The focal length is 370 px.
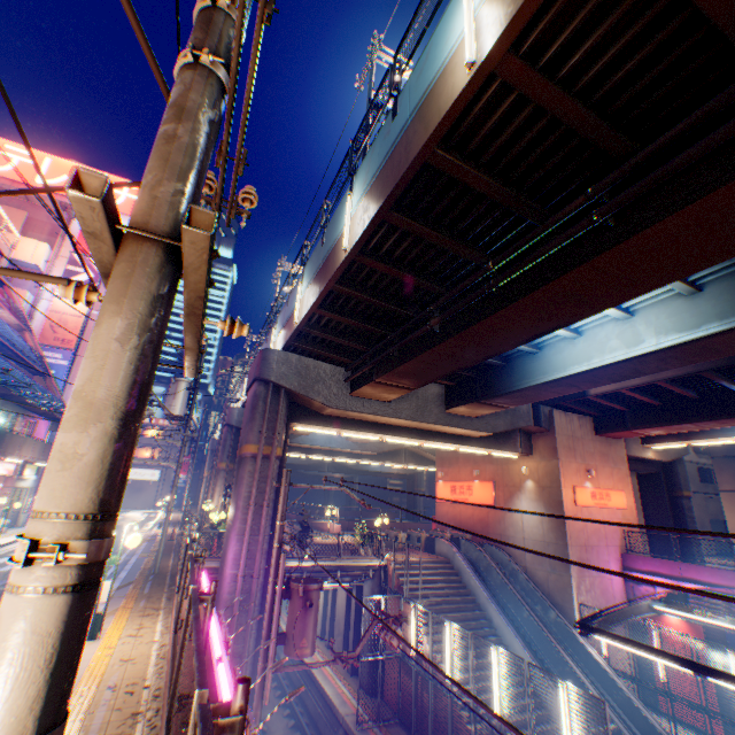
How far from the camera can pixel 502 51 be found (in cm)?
515

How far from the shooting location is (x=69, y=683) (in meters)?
0.94

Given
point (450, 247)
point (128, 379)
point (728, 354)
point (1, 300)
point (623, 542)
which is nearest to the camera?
point (128, 379)

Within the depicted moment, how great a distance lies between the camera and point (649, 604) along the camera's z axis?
10.6 meters

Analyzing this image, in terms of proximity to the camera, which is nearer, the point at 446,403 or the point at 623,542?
the point at 446,403

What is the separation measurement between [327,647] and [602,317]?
25.1 m

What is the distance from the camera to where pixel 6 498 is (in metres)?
19.6

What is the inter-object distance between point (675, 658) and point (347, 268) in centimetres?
1190

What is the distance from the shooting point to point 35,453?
72.9 feet

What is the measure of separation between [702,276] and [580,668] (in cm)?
1860

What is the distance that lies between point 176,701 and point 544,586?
22482 millimetres

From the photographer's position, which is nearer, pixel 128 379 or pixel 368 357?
pixel 128 379

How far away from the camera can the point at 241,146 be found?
191 centimetres

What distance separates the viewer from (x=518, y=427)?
2123 centimetres

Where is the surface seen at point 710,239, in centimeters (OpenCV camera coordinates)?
(588, -220, 631)

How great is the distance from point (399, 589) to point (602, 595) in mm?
11249

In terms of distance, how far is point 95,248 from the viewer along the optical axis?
1.28 m

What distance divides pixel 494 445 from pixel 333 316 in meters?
14.1

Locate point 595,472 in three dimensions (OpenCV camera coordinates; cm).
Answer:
(1391, 641, 2242)

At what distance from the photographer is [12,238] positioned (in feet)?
99.3

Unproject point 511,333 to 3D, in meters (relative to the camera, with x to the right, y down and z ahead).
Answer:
(4.01, -0.94, 10.23)

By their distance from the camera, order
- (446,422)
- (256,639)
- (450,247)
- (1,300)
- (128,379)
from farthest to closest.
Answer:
(1,300) → (446,422) → (256,639) → (450,247) → (128,379)

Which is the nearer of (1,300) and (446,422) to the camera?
(446,422)
